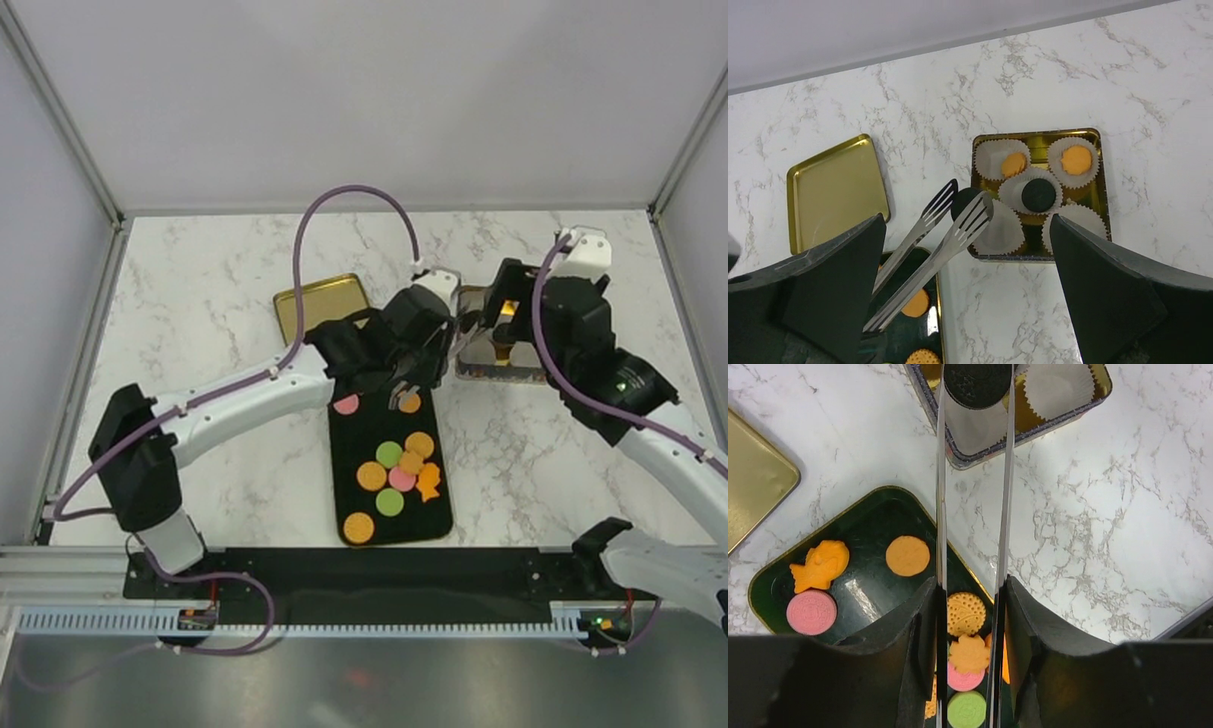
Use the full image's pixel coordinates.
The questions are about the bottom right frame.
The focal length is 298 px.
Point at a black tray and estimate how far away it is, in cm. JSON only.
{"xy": [873, 584], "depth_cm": 30.3}
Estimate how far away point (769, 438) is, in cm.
28.4
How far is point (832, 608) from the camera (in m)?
0.291
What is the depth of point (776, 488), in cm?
28.5
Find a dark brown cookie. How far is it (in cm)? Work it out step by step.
Pixel: (977, 382)
Edge pixels: (946, 387), (1009, 387)
Apparent size = 1009 - 946 = 63 px
True size ≈ 4.0 cm
Distance from the camera = focal length * true size / apparent size = 298 * 4.0 / 63 = 18.9 cm
